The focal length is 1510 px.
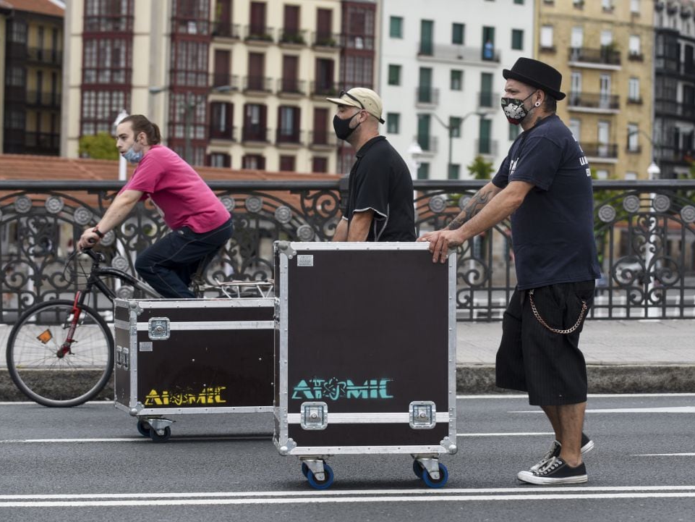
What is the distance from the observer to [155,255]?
964 centimetres

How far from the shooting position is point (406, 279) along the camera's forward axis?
691 centimetres

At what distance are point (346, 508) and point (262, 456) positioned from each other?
1.57m

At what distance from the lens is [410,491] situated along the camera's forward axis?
695 centimetres

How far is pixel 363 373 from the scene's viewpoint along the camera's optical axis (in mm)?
6950

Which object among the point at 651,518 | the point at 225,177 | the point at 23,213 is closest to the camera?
the point at 651,518

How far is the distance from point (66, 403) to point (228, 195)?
457 centimetres

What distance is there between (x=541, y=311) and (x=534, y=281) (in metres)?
0.15

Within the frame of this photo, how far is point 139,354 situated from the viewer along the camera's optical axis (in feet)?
28.3

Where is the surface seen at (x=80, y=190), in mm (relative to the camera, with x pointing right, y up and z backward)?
(-2437, 647, -13819)

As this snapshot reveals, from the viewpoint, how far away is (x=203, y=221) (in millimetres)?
9708

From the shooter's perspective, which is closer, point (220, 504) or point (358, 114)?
point (220, 504)

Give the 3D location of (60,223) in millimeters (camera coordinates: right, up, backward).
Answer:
(-2726, 357, -14365)

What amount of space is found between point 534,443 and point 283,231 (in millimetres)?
6220

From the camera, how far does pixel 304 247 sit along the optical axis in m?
6.89

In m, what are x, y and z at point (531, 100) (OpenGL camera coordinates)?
(0.88, 0.77, -7.22)

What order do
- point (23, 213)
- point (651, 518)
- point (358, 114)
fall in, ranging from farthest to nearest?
point (23, 213)
point (358, 114)
point (651, 518)

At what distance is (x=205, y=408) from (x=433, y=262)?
2249mm

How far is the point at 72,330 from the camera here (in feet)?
33.9

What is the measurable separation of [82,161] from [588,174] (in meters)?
27.5

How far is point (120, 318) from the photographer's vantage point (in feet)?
29.7

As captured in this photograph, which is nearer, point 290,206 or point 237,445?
point 237,445

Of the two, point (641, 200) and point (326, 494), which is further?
point (641, 200)
